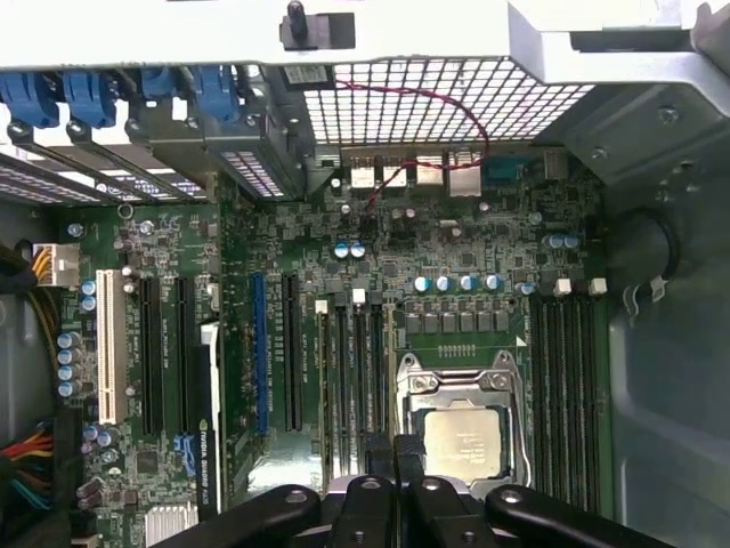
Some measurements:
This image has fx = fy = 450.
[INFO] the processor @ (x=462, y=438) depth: 256 millimeters
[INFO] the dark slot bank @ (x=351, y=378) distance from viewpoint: 262 millimeters
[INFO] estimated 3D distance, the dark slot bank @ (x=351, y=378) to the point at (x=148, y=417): 117 millimeters
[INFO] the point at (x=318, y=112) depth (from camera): 187 millimeters
